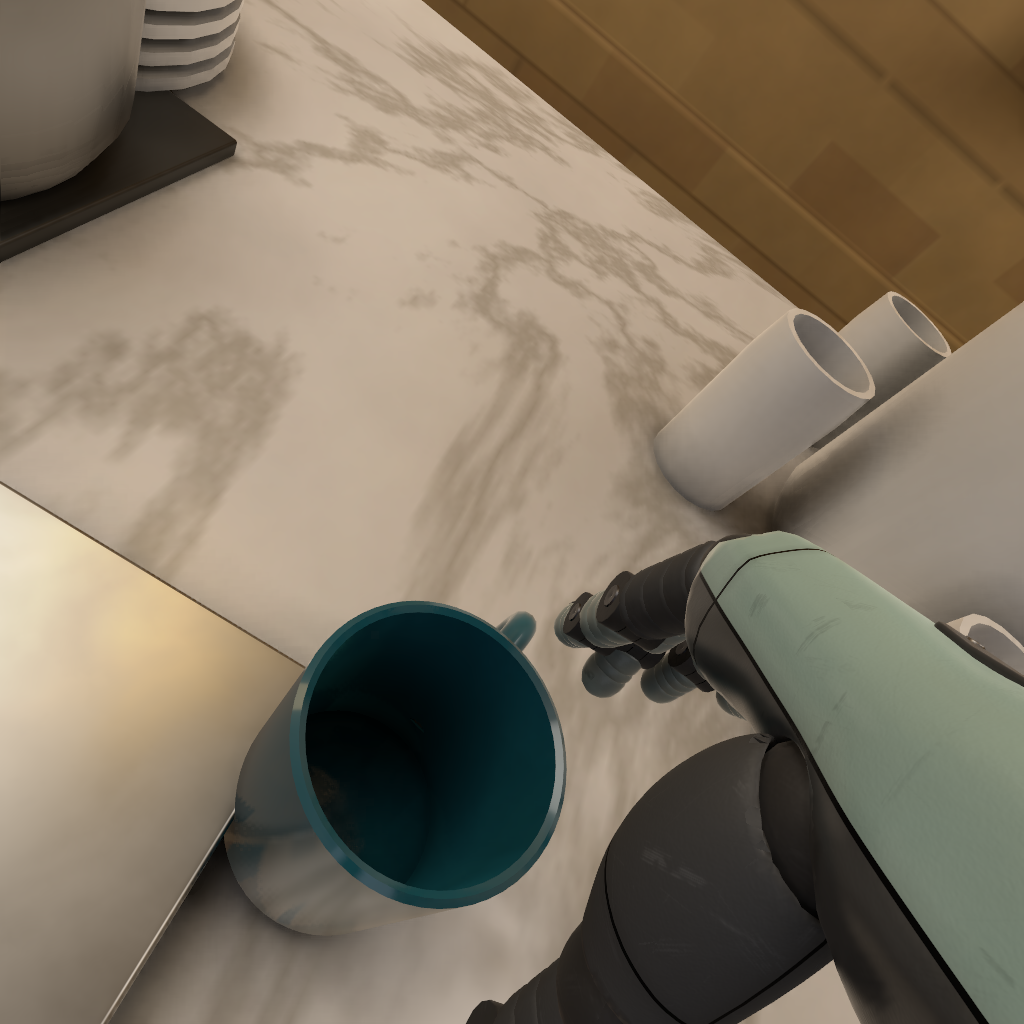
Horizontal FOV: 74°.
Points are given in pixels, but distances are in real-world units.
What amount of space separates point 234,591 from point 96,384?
116mm

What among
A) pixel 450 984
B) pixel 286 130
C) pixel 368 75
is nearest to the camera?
pixel 450 984

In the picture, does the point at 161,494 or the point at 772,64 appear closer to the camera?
the point at 161,494

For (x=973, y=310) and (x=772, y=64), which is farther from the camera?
(x=973, y=310)

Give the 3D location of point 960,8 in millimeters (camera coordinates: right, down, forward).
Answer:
(765, -858, 1165)

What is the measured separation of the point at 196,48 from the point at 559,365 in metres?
0.30

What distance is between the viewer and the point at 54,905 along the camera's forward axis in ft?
0.62

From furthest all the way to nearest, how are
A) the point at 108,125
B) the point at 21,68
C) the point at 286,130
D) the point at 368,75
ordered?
1. the point at 368,75
2. the point at 286,130
3. the point at 108,125
4. the point at 21,68

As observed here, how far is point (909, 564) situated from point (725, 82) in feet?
4.19

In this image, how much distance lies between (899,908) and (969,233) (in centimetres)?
168.4

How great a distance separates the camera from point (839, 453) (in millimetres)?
499

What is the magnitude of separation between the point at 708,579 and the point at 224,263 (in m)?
0.36

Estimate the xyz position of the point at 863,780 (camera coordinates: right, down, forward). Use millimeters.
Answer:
(39, 30, 76)

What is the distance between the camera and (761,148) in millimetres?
1386

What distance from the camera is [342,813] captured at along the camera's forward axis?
257 mm

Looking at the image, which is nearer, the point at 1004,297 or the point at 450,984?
the point at 450,984

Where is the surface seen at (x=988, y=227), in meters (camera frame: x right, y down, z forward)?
(0.944, -0.564, 1.355)

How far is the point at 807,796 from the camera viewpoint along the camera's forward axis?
8.5 cm

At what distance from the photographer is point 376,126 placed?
1.833 feet

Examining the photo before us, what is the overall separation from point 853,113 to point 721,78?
25.9 centimetres

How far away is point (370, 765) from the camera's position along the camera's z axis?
272 millimetres

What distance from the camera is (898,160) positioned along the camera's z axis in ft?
4.36

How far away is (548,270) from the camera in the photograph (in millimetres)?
576
